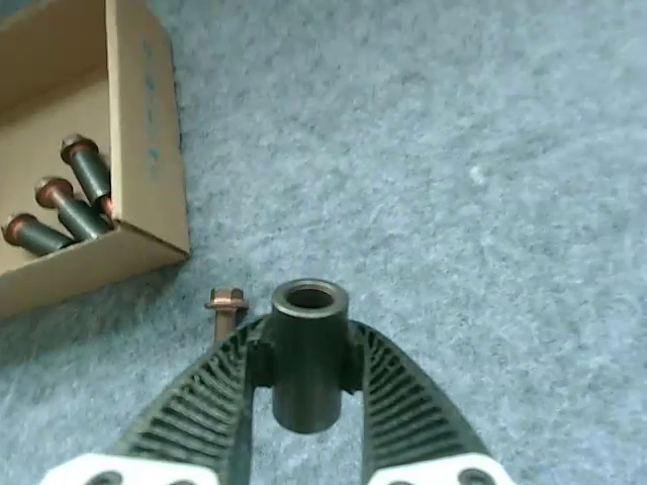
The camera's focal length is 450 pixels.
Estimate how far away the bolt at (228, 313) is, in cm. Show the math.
True size ≈ 1.6 cm
Edges: (215, 316), (248, 309)
Size in the image = √((248 − 215)² + (316 − 309)²) = 34 px
Depth = focal length × true size / size in the image = 450 × 1.6 / 34 = 21.2 cm
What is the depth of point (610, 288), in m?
0.177
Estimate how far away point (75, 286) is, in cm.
24.3
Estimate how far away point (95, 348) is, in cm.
24.2
